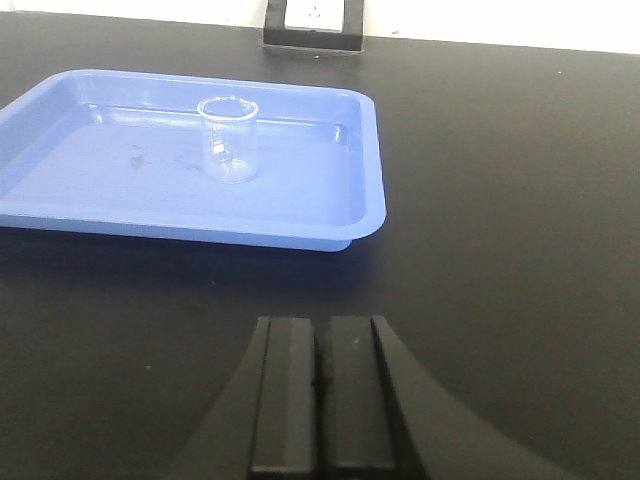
<question>Find the depth of point 138,400.</question>
<answer>~9.8in</answer>
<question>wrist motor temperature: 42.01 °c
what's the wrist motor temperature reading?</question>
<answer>42.01 °c</answer>
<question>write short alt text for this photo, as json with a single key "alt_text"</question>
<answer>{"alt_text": "a clear cup in a blue tray on a dark table, with a robot gripper in the foreground"}</answer>
<question>dist point 547,458 to the blue tray at 370,170?</question>
<answer>~8.5in</answer>
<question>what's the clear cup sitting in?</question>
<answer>the blue tray</answer>
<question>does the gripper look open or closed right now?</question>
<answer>it looks closed</answer>
<question>checking depth order, point 197,119 or the blue tray at 370,170 nearer the camera?</question>
<answer>the blue tray at 370,170</answer>
<question>How far away does point 31,101 sit from the point where this was shot?</question>
<answer>~17.8in</answer>
